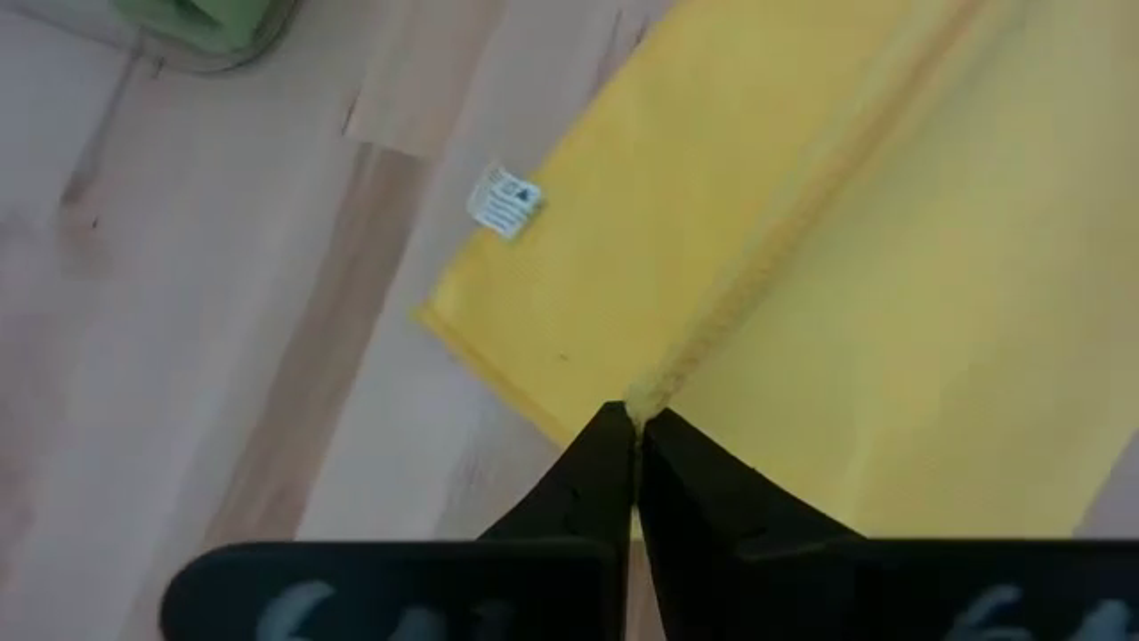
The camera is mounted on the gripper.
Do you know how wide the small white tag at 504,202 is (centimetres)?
2.3 centimeters
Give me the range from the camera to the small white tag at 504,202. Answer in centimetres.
20.2 centimeters
